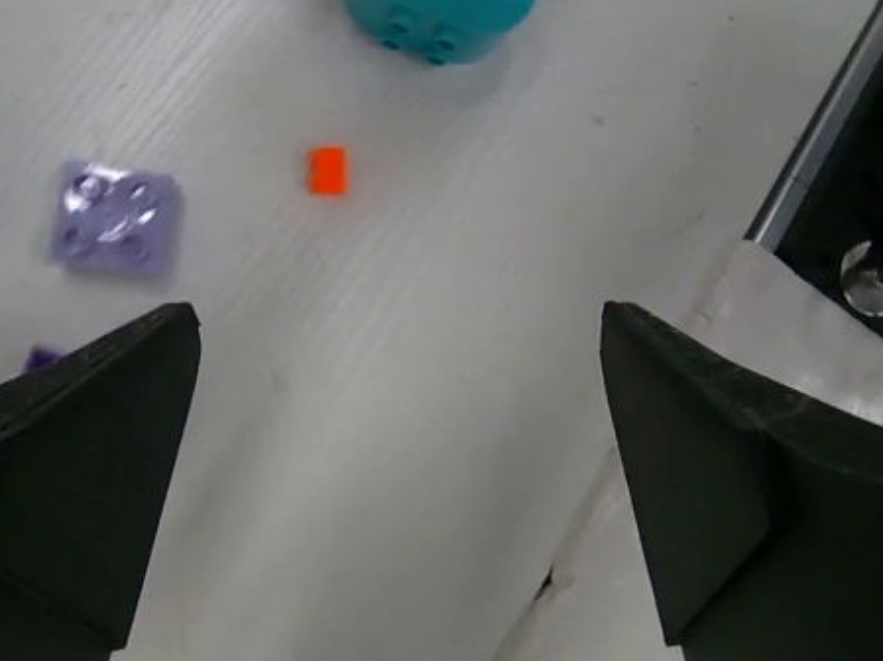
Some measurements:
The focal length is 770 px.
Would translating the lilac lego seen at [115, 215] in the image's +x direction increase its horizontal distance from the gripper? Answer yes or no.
No
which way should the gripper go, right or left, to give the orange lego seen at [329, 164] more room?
Right
